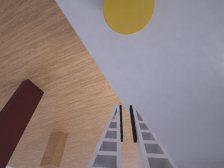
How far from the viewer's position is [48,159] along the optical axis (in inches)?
79.41

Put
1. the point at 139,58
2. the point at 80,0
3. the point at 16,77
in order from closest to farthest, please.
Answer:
1. the point at 80,0
2. the point at 139,58
3. the point at 16,77

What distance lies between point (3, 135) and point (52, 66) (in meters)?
0.709

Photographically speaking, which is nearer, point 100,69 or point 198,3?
point 198,3

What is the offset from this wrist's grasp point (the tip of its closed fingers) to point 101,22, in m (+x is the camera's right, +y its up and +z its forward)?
(-0.024, 0.092, 0.046)

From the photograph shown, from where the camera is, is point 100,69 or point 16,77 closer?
point 100,69

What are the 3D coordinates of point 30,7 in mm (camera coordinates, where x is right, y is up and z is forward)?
(-606, 567, 1006)

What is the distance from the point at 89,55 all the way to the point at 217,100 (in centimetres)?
114.4

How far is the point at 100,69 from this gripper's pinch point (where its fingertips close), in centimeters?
10.6

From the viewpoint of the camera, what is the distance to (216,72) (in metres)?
0.208

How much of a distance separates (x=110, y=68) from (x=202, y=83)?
156mm

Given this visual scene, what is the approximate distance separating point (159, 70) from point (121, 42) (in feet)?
0.250

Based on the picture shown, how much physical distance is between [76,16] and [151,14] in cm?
8.6

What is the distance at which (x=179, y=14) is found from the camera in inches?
6.04

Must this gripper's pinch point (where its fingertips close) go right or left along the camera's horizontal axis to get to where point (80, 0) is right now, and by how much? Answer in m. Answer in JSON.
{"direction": "left", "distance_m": 0.045}

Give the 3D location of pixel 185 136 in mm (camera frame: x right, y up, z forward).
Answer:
(194, -138, 356)

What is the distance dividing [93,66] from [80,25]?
1.217 meters

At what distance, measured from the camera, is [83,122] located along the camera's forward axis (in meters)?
2.110

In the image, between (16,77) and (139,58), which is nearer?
(139,58)

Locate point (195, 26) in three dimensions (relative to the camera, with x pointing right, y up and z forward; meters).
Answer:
(0.099, 0.069, 0.162)

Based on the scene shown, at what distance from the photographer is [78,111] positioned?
1.903m

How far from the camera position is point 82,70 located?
1405 mm

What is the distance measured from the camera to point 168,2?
0.145m

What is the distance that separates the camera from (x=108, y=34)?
0.170m

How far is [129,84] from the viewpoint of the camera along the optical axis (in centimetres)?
22.8

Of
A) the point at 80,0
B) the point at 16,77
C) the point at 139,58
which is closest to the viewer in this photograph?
the point at 80,0
